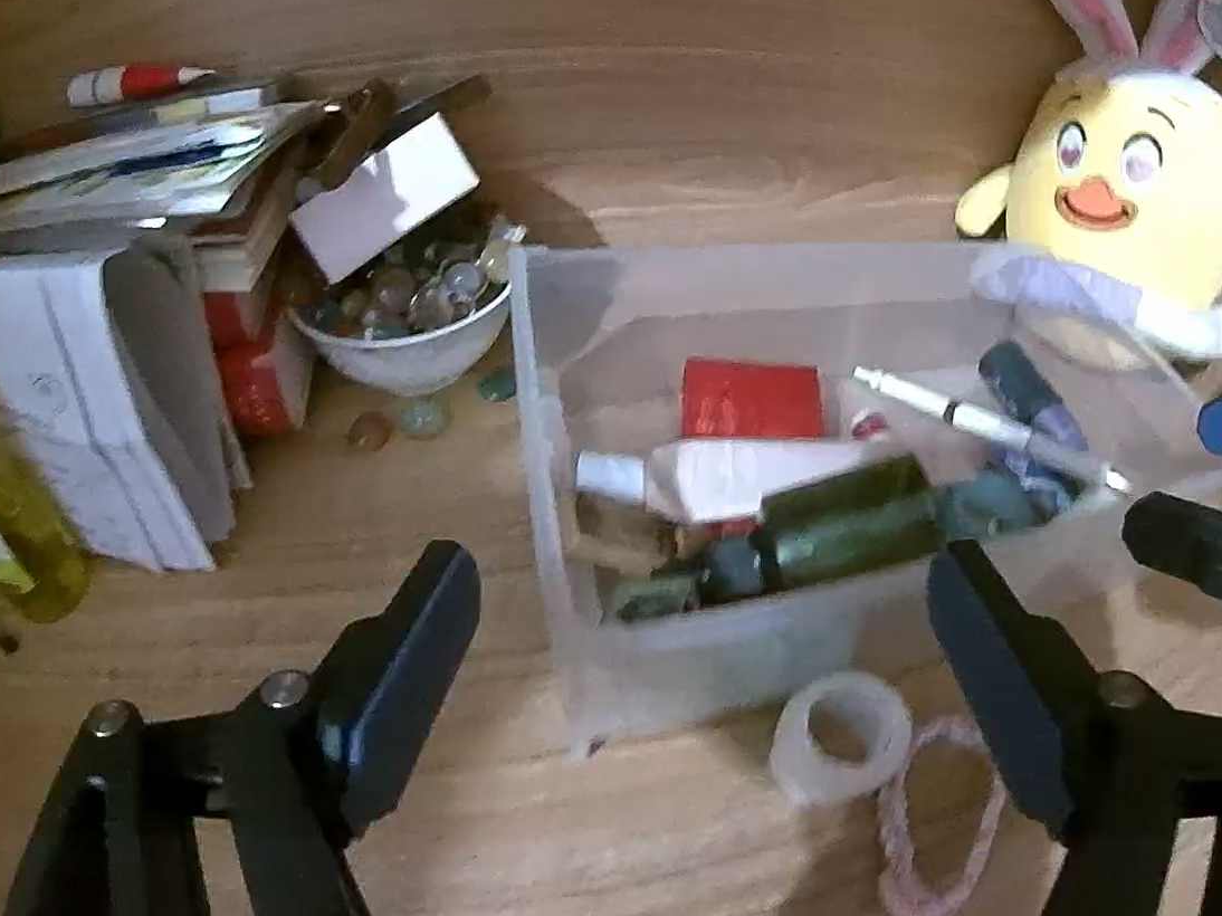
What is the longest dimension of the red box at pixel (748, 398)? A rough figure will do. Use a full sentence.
Judging from the image, the red box at pixel (748, 398) is about 57 mm long.

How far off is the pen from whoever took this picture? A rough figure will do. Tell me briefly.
The pen lies at roughly 289 mm from the camera.

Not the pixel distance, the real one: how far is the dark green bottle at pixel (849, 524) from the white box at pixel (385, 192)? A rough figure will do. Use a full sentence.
The actual distance between the dark green bottle and the white box at pixel (385, 192) is close to 204 mm.

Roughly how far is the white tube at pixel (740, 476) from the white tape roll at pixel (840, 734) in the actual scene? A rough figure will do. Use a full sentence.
A string stretched from the white tube to the white tape roll would measure 98 mm.

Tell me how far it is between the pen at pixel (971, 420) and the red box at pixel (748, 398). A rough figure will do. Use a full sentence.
The straight-line distance between the pen and the red box at pixel (748, 398) is 103 mm.

